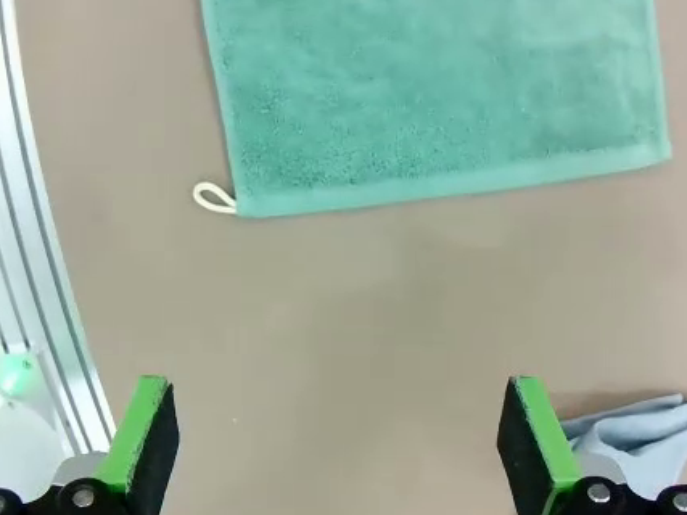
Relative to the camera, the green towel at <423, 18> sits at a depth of 376 mm.
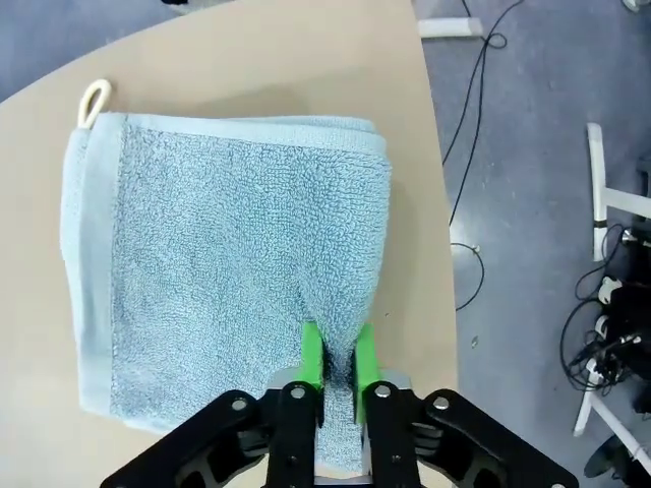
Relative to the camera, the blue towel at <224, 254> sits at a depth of 152 mm.
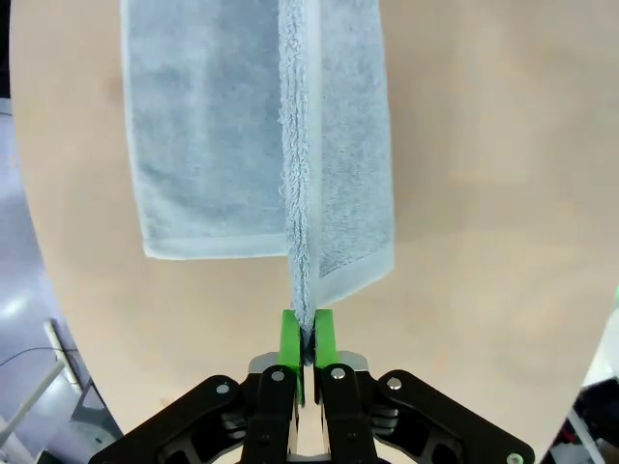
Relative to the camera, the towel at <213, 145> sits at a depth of 243 mm.
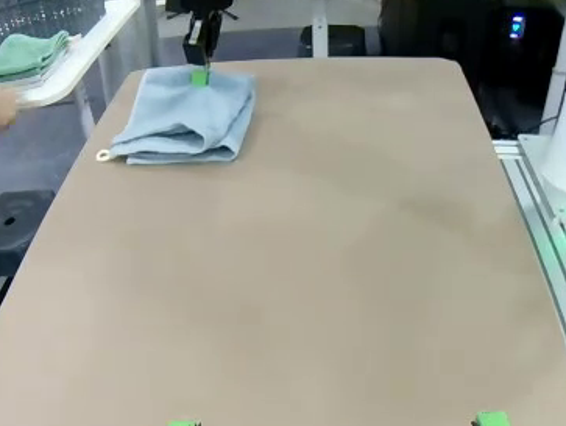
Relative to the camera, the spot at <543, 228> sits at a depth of 816 mm.
